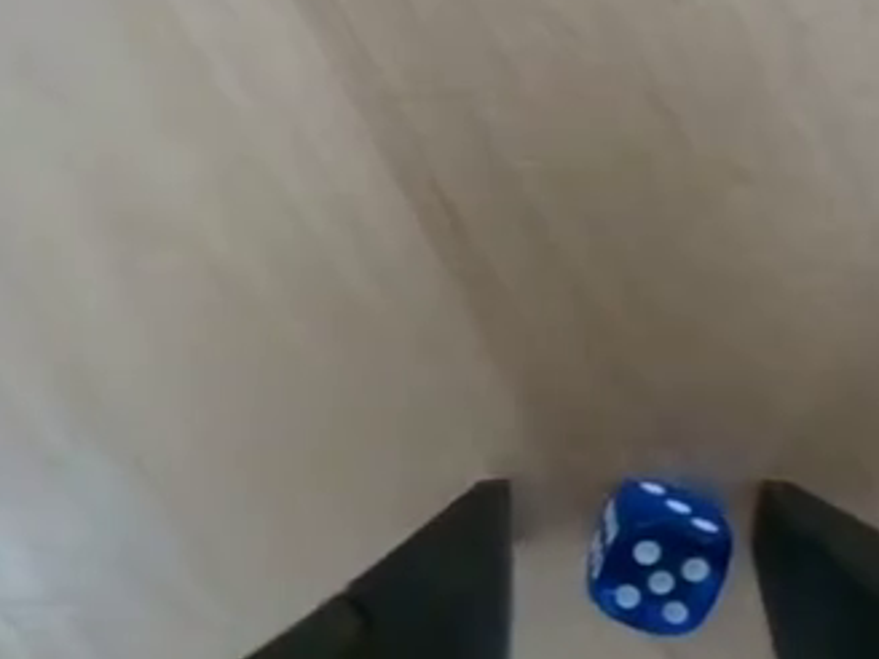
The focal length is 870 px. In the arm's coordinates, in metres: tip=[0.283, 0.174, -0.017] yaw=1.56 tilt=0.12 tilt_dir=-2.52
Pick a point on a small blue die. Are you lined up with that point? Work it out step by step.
Small blue die: pixel (655, 558)
Going straight down, the gripper lands at: (649, 520)
Gap right in the picture ≈ 0.001 m
Gap up in the picture ≈ 0.000 m
Picture right, in the arm's axes = (cos(yaw), sin(yaw)) = (cos(1.56), sin(1.56)) = (0.011, 1.000)
Picture up, in the arm's axes = (-sin(yaw), cos(yaw)) = (-1.000, 0.011)
Move = gap right × picture right + gap up × picture up = 0.001 × (0.011, 1.000) + 0.000 × (-1.000, 0.011) = (0.000, 0.001) m
Goal = tip + move = (0.283, 0.174) + (0.000, 0.001) = (0.283, 0.175) m
Length of the move = √(0.000² + 0.001²) = 0.001 m
Lined up (within 0.02 m)? 0.001 < 0.02, so yes
